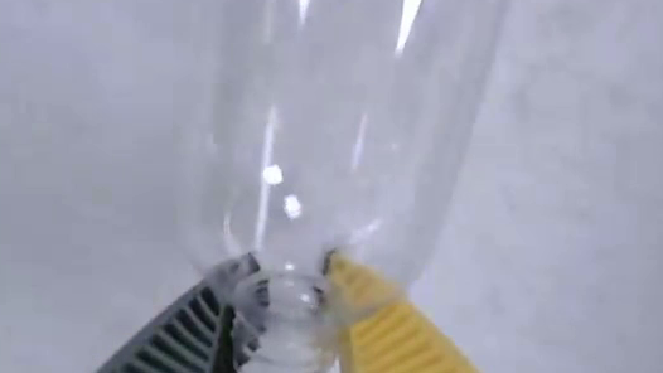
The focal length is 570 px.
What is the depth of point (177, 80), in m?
0.147
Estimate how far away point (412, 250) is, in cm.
15.4
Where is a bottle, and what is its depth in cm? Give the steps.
Pixel: (348, 0)
Edges: (185, 118), (468, 135)
Size in pixels = sqrt((468 - 185)**2 + (135 - 118)**2) = 284 px
Actual size ~ 7.4 cm
Depth = focal length * actual size / size in pixels = 570 * 7.4 / 284 = 14.9 cm
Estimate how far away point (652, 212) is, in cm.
15.3
